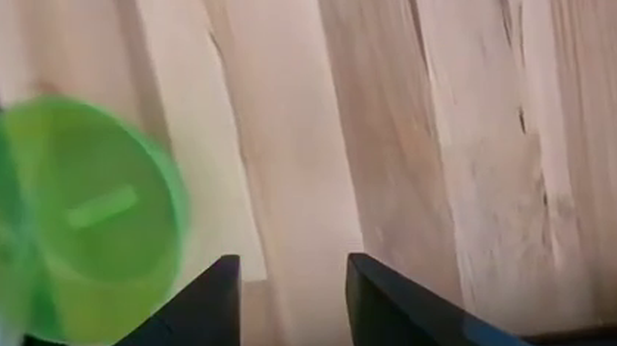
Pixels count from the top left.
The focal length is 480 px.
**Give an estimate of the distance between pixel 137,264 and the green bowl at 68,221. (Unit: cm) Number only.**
4.8

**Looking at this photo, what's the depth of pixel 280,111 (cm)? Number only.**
24.7

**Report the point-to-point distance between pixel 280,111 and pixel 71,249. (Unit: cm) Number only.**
14.6

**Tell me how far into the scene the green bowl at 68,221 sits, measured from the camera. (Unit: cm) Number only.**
26.0

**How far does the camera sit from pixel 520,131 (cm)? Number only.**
24.2

